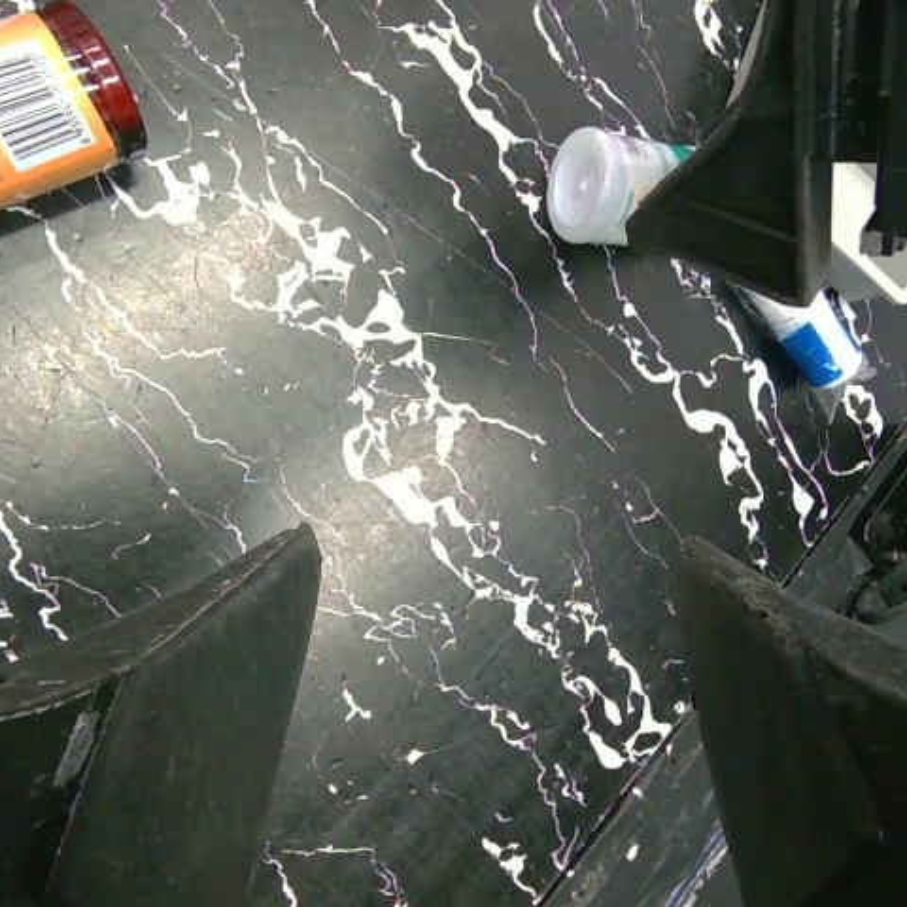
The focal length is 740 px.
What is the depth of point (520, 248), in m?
0.321
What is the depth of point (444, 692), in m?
0.303
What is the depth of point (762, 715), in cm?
9.8
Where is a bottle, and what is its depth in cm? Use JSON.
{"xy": [603, 171], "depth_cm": 30.0}
